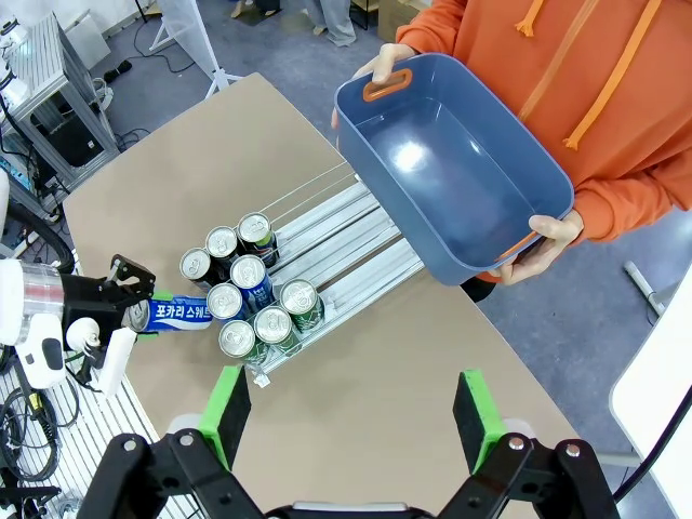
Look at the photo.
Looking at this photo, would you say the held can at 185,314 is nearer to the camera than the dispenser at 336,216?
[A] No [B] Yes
[B] Yes
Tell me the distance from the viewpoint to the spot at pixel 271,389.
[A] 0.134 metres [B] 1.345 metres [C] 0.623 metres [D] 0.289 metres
[C] 0.623 metres
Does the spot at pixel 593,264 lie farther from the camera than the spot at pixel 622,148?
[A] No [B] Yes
[B] Yes
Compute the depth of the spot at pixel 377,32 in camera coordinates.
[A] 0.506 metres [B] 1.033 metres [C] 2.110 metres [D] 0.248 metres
[C] 2.110 metres
